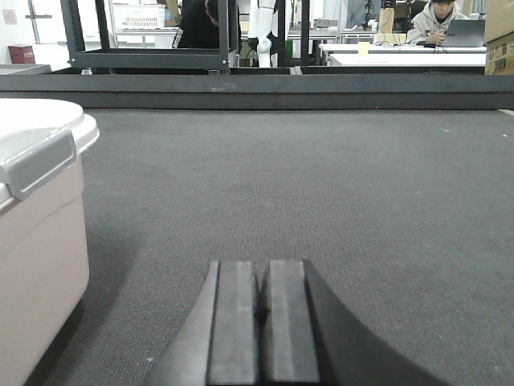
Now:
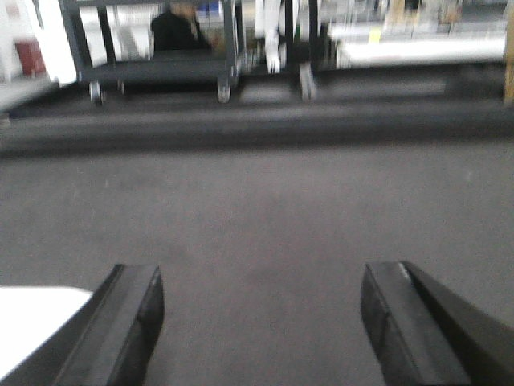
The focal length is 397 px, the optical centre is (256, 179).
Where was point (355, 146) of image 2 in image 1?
[340, 111]
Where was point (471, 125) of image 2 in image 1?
[451, 95]
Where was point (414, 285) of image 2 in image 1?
on the gripper
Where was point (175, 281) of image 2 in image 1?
[155, 189]
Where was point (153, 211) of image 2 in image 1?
[137, 146]
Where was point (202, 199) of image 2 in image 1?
[187, 139]
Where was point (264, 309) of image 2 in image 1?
[242, 208]
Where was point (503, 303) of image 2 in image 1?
[475, 209]
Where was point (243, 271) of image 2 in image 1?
[223, 184]
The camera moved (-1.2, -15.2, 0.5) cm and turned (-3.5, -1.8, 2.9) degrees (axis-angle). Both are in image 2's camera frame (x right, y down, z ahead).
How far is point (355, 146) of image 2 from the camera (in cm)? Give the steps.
Same point in image 1: (340, 111)
Lens distortion: small
Corrected for the turn = (340, 111) rotated by (3.5, 1.8, -2.9) degrees = (350, 81)
Disparity in y = 81 − 146 = -65 px
Pixels from centre = 81 − 179 = -98 px
Depth = (focal length × move down − pixels from centre × move ahead) ÷ disparity = (397 × (-15.2) − (-98) × 0.5) ÷ (-65) = (-6034.4 − (-49)) ÷ (-65) = -5985.4 ÷ (-65) = 92.1 cm
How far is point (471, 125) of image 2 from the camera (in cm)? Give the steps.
Same point in image 1: (451, 95)
Lens distortion: small
Corrected for the turn = (451, 95) rotated by (3.5, 1.8, -2.9) degrees = (465, 57)
Disparity in y = 57 − 125 = -68 px
Pixels from centre = 57 − 179 = -122 px
Depth = (focal length × move down − pixels from centre × move ahead) ÷ disparity = (397 × (-15.2) − (-122) × 0.5) ÷ (-68) = (-6034.4 − (-61)) ÷ (-68) = -5973.4 ÷ (-68) = 87.8 cm
